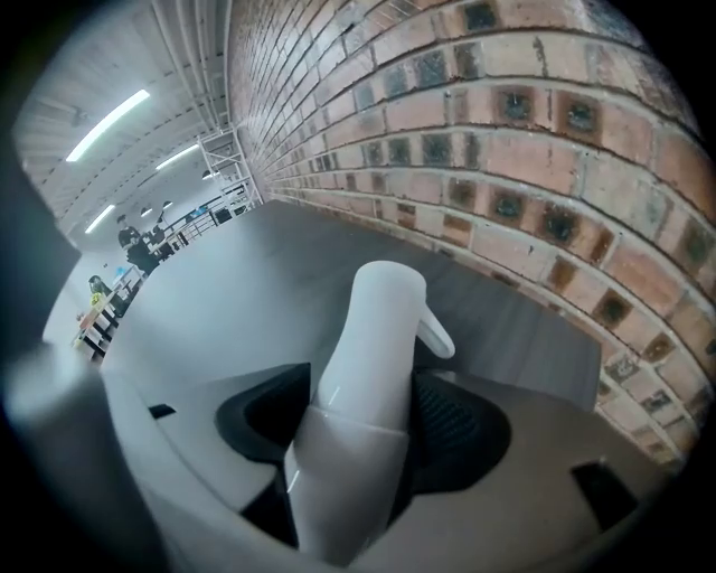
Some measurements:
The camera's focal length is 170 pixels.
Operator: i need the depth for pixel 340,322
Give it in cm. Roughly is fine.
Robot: Approximately 16 centimetres
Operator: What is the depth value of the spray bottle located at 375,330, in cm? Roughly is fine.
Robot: Approximately 9 centimetres
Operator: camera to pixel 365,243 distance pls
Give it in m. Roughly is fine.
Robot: Approximately 0.26 metres
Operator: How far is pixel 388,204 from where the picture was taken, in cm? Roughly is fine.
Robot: Approximately 34 centimetres
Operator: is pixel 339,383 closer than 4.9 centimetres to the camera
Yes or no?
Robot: No
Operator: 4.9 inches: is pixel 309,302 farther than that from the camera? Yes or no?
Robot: Yes
